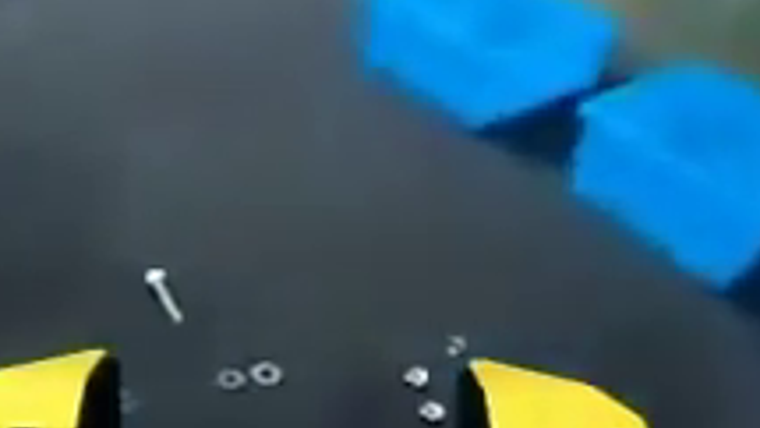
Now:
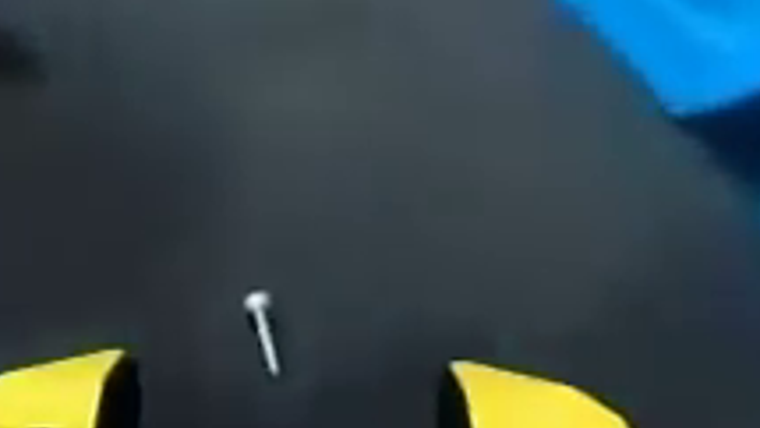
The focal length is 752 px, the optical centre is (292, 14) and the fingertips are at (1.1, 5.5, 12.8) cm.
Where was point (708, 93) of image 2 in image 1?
[503, 107]
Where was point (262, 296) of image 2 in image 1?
[160, 273]
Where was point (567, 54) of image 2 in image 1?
[378, 98]
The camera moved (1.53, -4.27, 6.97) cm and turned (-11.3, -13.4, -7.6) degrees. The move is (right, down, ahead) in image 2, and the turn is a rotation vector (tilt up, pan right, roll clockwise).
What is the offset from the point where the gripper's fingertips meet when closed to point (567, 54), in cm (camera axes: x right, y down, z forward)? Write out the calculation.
In image 1: (378, 98)
Lens distortion: small
Without the rotation = (378, 98) rotated by (11.3, 13.4, 7.6) degrees = (561, -27)
Parallax in y = -27 − 54 = -81 px
Pixels from centre = -27 − 14 = -41 px
Depth = (focal length × move down − pixels from centre × move ahead) / parallax = (752 × (-4.27) − (-41) × 6.97) / (-81) = (-3211.04 − (-285.77)) / (-81) = -2925.27 / (-81) = 36.1 cm
Right of the camera ≈ 13.8 cm
Down from the camera ≈ 2.0 cm
Offset = (right, down, depth) − fingertips = (13.8, 2.0, 36.1) − (1.1, 5.5, 12.8) = (12.7, -3.5, 23.3) cm
Between the fingers? no
